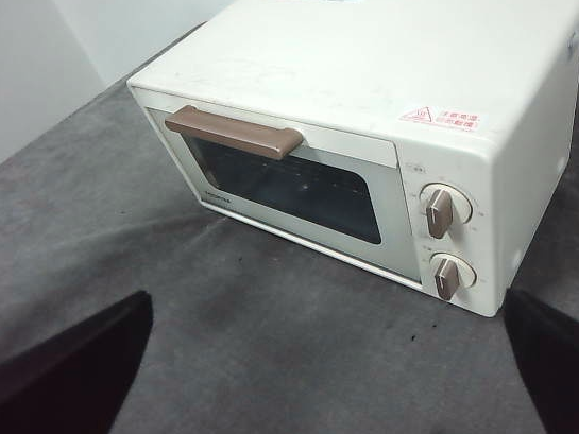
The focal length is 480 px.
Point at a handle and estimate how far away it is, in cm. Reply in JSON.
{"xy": [253, 138], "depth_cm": 36.6}
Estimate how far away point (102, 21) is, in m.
1.30
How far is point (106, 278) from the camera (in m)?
0.56
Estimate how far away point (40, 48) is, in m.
1.37
